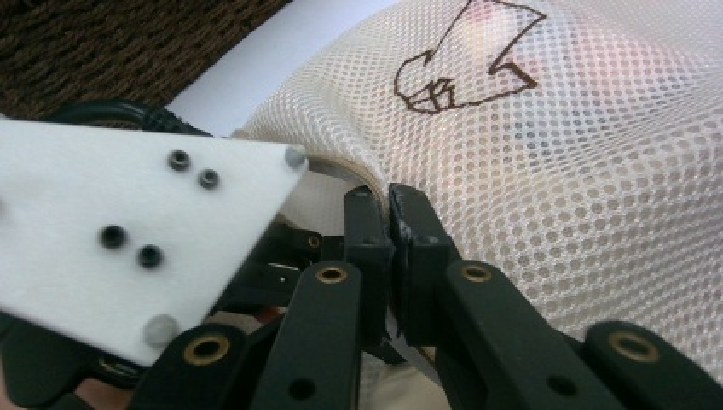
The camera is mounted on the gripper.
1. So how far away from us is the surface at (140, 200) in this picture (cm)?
About 8.3cm from the camera.
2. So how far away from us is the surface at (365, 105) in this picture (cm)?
16.3cm.
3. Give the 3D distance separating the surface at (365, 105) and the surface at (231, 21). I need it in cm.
Close to 22.5cm.
